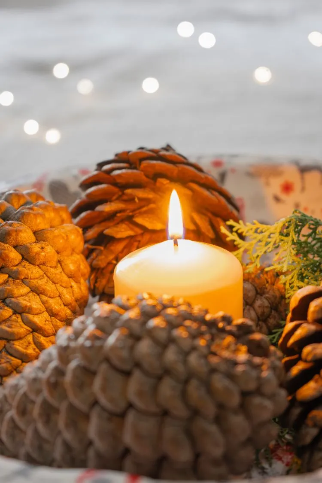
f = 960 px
Q1. Depth of the white pillar candle at (183,271) from the viewer?
[a] 18.7 centimeters [b] 86.3 centimeters [c] 40.2 centimeters [d] 8.7 centimeters
A1. [c] 40.2 centimeters

Q2. Find the depth of the surface at (43,411).
[a] 57.3 centimeters [b] 33.6 centimeters
A2. [b] 33.6 centimeters

Q3. What is the distance between the camera and the pine cone at (146,208)?
[a] 26.7 centimeters [b] 8.7 centimeters [c] 15.2 centimeters [d] 46.8 centimeters
A3. [d] 46.8 centimeters

